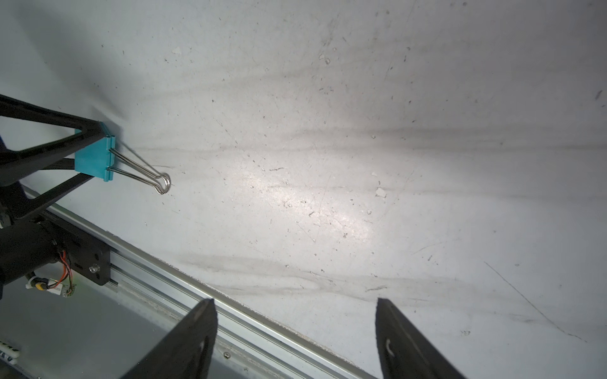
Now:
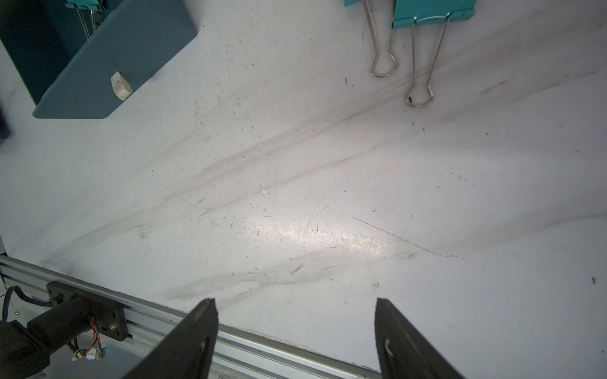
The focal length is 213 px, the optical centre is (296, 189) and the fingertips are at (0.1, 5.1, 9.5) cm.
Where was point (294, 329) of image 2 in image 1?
[339, 339]
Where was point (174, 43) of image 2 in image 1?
out of view
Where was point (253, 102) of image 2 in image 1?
[430, 65]
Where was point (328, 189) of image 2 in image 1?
[473, 221]
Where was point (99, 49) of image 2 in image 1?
out of view
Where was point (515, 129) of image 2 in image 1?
out of view
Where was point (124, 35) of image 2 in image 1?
out of view
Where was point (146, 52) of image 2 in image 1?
out of view
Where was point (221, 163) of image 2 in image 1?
[332, 133]
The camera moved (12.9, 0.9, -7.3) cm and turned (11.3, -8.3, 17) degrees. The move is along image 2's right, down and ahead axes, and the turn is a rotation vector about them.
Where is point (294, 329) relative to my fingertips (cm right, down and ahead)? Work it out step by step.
In image 1: (339, 339)
Lens distortion: small
Without the rotation = (339, 339) rotated by (-11.3, 8.3, -17) degrees = (444, 395)
Shift in x = 444 - 294 = 150 px
Pixels from centre = 444 - 296 = 148 px
Depth = (focal length * move right - pixels from centre * move ahead) / shift = (213 * 12.9 - 148 * (-7.3)) / 150 = (2747.7 - (-1080.4)) / 150 = 3828.1 / 150 = 25.5 cm
Right of the camera ~ -0.2 cm
Down from the camera ~ 15.7 cm
From the fingertips = (right, down, depth) - fingertips = (-0.2, 15.7, 25.5) - (0.1, 5.1, 9.5) = (-0.3, 10.6, 16.0) cm
Is that point where the fingertips would close? no
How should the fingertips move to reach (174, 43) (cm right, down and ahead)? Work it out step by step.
In image 1: out of view, so can't triangulate
Depth ~ 21.4 cm
Right of the camera ~ -12.2 cm
Down from the camera ~ -13.8 cm
From the fingertips = (right, down, depth) - fingertips = (-12.2, -13.8, 21.4) - (0.1, 5.1, 9.5) = (-12.3, -18.9, 11.9) cm
Is that point where the fingertips would close? no
